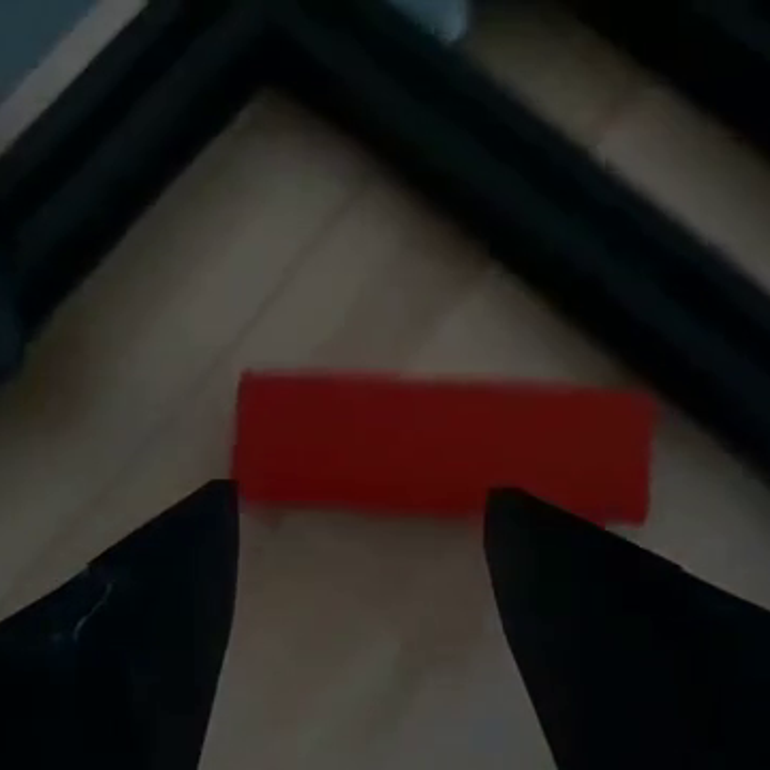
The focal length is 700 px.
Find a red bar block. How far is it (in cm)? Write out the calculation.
Pixel: (443, 445)
Edges: (236, 440), (651, 460)
Apparent size = sqrt((651 - 236)^2 + (460 - 440)^2) = 415 px
True size ≈ 7.5 cm
Depth = focal length * true size / apparent size = 700 * 7.5 / 415 = 12.7 cm
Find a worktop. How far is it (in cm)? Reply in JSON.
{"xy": [319, 214], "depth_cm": 14.6}
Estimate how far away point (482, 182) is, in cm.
13.4
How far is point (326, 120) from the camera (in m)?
0.148
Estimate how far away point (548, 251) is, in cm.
13.4
